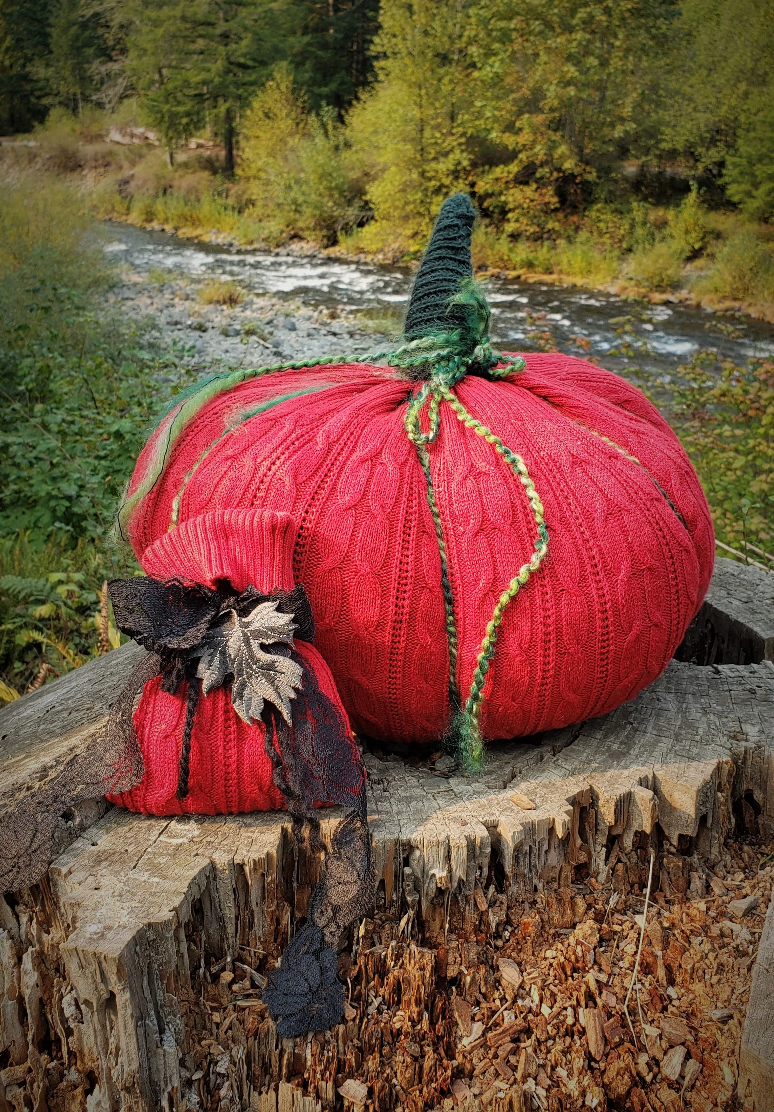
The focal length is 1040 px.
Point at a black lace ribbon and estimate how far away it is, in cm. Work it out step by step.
Location: (295, 766)
Edges: (195, 586), (341, 1016)
Span in the image = sqrt((341 - 195)^2 + (1016 - 586)^2) = 454 px
True span ≈ 24.9 cm
Distance from the camera = focal length * true span / span in the image = 1040 * 24.9 / 454 = 57.0 cm
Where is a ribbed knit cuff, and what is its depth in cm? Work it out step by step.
Location: (228, 551)
Edges: (142, 554), (292, 546)
Span in the image = sqrt((292 - 142)^2 + (554 - 546)^2) = 150 px
True span ≈ 8.6 cm
Distance from the camera = focal length * true span / span in the image = 1040 * 8.6 / 150 = 59.6 cm
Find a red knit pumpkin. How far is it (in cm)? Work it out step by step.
Location: (483, 524)
Edges: (140, 457), (701, 595)
Span in the image = sqrt((701 - 140)^2 + (595 - 457)^2) = 578 px
True span ≈ 35.5 cm
Distance from the camera = focal length * true span / span in the image = 1040 * 35.5 / 578 = 63.9 cm
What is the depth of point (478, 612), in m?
0.622
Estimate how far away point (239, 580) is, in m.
0.595
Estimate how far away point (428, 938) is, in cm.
61.1
